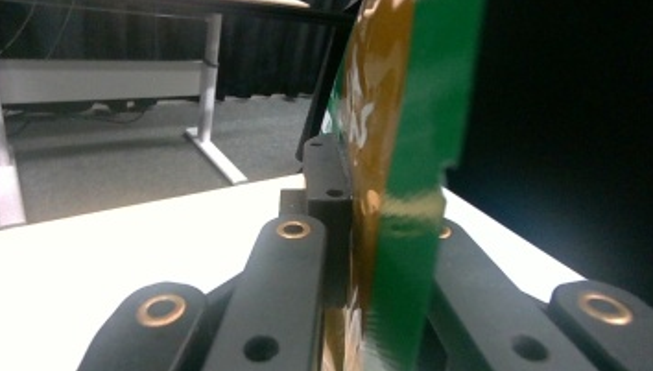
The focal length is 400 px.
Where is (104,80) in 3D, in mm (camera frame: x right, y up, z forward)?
(-809, 383, 1423)

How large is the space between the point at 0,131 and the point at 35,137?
311 mm

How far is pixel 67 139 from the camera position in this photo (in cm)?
162.4

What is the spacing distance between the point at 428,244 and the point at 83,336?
260mm

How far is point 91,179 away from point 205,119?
515mm

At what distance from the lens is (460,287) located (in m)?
0.062

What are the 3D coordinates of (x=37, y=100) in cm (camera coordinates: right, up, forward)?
(-99.4, 29.2, 133.8)

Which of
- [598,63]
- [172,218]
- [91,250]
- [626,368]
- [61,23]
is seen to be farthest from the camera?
[61,23]

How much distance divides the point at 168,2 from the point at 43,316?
86.3 centimetres

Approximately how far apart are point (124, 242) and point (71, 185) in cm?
128.7

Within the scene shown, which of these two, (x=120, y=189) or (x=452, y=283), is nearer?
(x=452, y=283)

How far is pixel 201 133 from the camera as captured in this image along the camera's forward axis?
1758 mm

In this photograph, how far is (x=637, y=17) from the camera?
25.63 inches

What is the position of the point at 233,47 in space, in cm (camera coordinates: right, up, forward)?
(-49.8, 73.9, 211.4)

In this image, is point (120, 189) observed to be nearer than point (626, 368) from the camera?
No

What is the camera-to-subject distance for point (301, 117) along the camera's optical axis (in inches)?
92.62

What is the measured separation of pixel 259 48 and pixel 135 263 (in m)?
2.088

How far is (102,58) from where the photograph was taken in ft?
5.726

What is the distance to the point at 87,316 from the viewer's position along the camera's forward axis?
25.5 cm

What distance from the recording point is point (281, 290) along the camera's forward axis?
0.202 ft

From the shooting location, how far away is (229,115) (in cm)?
213.0

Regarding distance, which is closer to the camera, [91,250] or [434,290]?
[434,290]

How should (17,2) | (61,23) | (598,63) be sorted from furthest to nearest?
(61,23) > (17,2) > (598,63)
